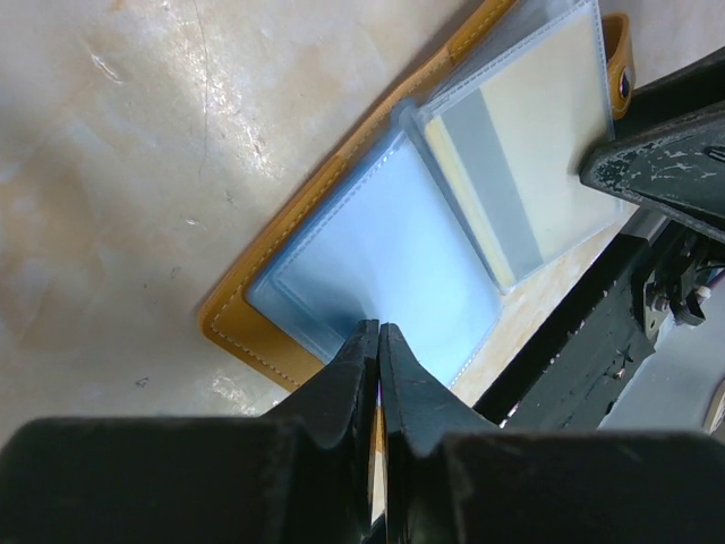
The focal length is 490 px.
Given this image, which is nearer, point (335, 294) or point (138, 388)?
point (138, 388)

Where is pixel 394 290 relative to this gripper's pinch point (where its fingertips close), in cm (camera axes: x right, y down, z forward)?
(0.6, -1.4, 0.4)

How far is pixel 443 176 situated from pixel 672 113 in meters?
0.093

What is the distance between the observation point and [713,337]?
500 mm

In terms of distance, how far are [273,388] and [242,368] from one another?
0.014 m

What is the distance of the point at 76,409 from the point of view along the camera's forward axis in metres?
0.112

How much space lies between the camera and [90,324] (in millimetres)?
107

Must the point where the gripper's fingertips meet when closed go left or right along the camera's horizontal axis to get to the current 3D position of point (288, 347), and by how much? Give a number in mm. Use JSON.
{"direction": "left", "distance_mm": 25}

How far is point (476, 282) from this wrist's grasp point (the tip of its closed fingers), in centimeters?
5.1

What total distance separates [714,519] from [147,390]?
0.120 m

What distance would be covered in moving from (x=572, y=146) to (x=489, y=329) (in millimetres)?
78

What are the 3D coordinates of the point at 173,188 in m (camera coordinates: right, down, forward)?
(-0.042, -0.018, 0.109)

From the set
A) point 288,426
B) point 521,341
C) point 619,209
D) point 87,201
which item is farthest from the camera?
point 521,341

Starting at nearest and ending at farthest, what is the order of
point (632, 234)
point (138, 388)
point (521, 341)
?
1. point (138, 388)
2. point (521, 341)
3. point (632, 234)

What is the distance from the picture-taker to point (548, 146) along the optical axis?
15.6 centimetres

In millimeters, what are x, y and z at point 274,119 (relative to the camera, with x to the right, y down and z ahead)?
(-21, -37, 118)

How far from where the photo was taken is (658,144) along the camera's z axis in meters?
0.148

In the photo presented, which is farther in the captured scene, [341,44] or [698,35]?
[698,35]

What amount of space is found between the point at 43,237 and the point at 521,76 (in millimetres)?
124

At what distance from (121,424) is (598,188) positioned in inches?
6.61

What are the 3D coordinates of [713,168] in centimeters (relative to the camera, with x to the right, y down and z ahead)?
(10.9, -3.2, 14.8)

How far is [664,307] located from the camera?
0.329 metres

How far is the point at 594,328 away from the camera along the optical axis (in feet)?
0.942

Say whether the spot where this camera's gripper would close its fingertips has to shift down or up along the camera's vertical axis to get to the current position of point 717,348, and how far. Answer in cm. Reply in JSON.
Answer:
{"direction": "down", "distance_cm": 6.6}

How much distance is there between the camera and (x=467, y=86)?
0.432 feet

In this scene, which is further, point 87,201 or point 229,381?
point 229,381

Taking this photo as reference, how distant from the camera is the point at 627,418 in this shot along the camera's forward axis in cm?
39.0
